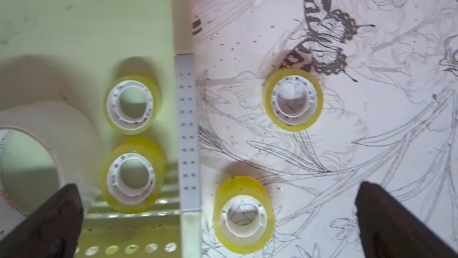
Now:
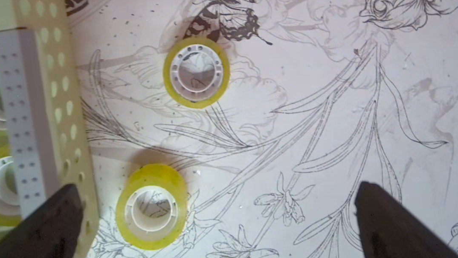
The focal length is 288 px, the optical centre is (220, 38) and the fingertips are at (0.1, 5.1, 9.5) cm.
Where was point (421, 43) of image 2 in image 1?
out of view
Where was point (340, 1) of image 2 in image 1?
[422, 49]
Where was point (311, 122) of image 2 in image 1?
[388, 156]
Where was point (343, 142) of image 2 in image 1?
[417, 179]
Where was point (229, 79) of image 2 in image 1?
[322, 108]
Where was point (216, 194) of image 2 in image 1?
[296, 212]
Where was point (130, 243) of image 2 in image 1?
[221, 245]
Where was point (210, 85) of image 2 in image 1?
[303, 112]
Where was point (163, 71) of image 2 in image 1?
[263, 94]
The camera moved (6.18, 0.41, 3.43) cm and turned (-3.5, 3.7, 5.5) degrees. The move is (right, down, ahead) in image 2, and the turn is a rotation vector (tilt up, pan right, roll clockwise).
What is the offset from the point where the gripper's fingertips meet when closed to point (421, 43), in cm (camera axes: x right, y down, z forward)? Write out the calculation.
In image 1: out of view, so can't triangulate
Depth by eye ≈ 22.0 cm
Right of the camera = (x - centre x) × depth / focal length = (421 - 220) × 22.0 / 288 = 15.4 cm
Down from the camera = (y - centre y) × depth / focal length = (43 - 38) × 22.0 / 288 = 0.4 cm
Offset = (right, down, depth) - fingertips = (15.4, 0.4, 22.0) - (0.1, 5.1, 9.5) = (15.3, -4.7, 12.5) cm
Is that point where the fingertips would close? no
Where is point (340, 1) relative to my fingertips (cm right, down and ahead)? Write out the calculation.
In image 1: (422, 49)
Lens distortion: small
Without the rotation = (422, 49) rotated by (3.5, -3.7, -5.5) degrees = (395, 14)
Parallax in x = 395 - 340 = 55 px
Pixels from centre = 395 - 220 = 175 px
Depth = (focal length × move right - pixels from centre × move ahead) / parallax = (288 × 6.18 - 175 × 3.43) / 55 = (1779.84 - 600.25) / 55 = 1179.59 / 55 = 21.4 cm
Right of the camera ≈ 9.0 cm
Down from the camera ≈ -2.6 cm
Offset = (right, down, depth) - fingertips = (9.0, -2.6, 21.4) - (0.1, 5.1, 9.5) = (8.9, -7.7, 11.9) cm
Is that point where the fingertips would close? no
